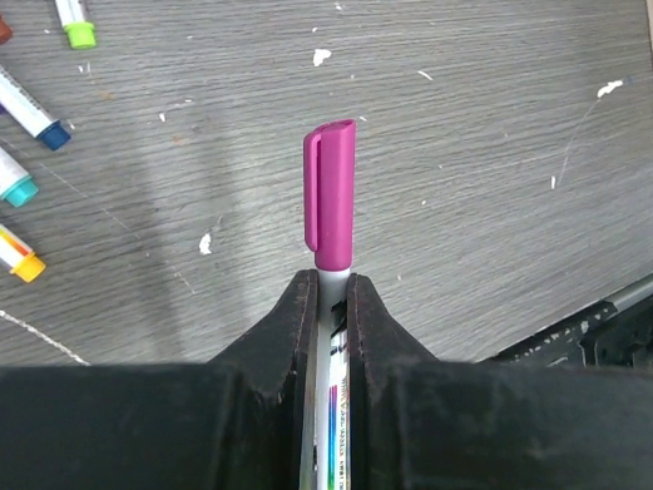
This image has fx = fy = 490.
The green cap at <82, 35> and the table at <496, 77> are two hundred twenty-seven millimetres apart.
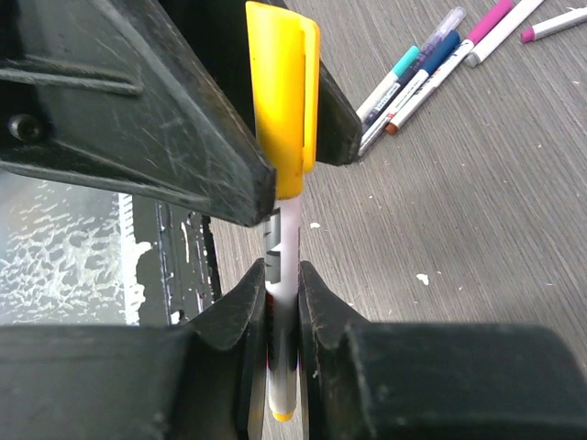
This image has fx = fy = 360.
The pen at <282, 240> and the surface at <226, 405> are forty-six millimetres apart.
